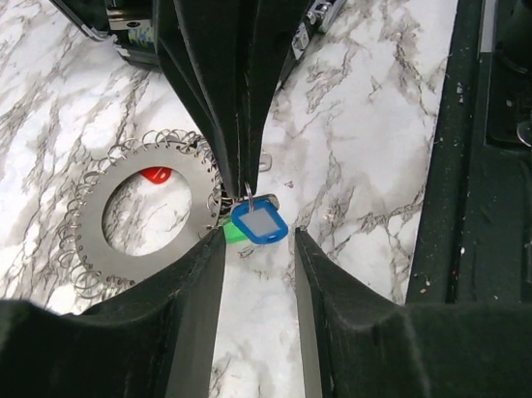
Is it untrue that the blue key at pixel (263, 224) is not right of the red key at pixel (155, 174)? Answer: yes
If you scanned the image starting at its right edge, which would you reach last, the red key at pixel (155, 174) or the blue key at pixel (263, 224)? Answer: the red key
